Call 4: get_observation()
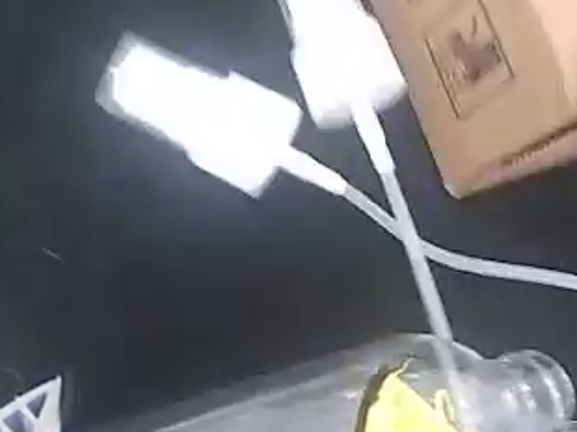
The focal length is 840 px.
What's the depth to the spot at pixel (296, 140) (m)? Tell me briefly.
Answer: It's about 0.229m away.
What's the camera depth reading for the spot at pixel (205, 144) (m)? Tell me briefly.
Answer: Around 0.221m.
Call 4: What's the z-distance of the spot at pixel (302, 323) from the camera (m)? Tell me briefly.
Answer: About 0.213m from the camera.
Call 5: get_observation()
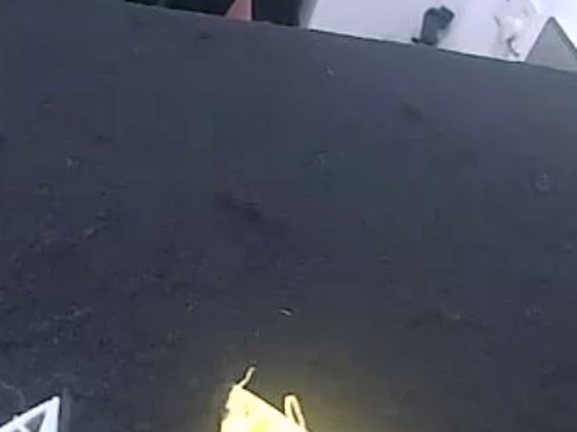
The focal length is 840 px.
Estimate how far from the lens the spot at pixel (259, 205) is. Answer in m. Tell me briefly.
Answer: Approximately 0.325m.
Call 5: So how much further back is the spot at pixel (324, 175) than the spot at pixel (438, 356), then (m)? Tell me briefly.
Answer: 0.061m farther.
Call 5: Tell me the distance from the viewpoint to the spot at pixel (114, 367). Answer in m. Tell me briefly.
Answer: Close to 0.248m.
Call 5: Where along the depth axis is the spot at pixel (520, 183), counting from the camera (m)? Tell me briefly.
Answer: Close to 0.383m.
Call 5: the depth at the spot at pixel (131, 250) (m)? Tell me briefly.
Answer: Looks like 0.289m.
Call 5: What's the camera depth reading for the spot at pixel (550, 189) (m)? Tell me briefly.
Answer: It's 0.385m away.
